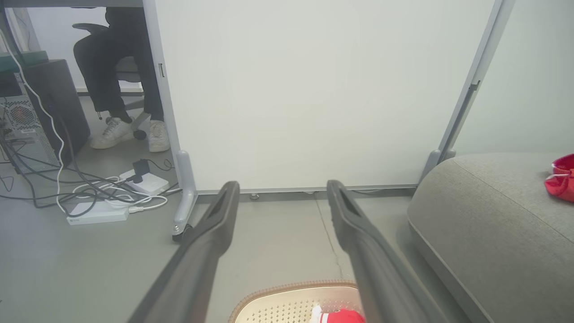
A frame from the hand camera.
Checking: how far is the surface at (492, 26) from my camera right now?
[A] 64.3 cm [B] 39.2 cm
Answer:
[A]
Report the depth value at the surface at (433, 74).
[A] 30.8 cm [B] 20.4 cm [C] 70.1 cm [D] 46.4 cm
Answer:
[C]
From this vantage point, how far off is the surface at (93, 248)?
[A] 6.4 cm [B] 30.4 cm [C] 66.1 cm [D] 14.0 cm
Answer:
[C]
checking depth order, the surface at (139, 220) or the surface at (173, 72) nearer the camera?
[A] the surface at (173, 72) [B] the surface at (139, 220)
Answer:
[A]
